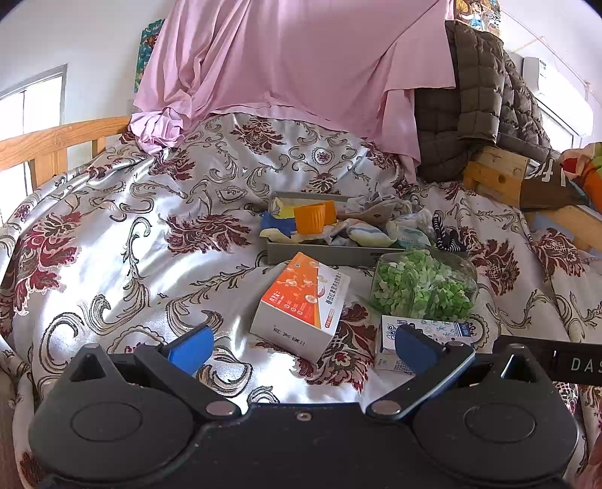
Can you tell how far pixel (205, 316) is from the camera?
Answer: around 10.4 inches
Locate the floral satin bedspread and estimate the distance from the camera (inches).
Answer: (112, 233), 10.6 inches
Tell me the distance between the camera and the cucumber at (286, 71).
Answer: can't see any cucumber
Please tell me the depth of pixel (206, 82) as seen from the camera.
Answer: around 34.9 inches
